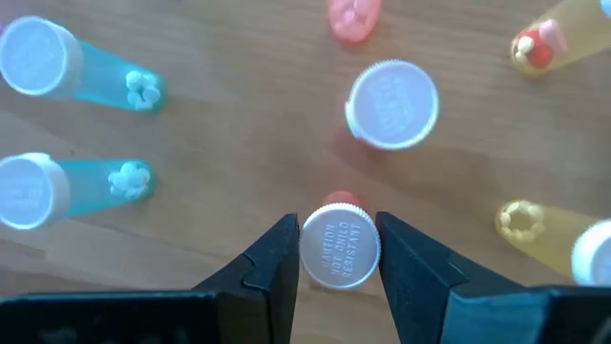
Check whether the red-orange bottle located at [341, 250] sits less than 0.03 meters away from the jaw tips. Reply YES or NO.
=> YES
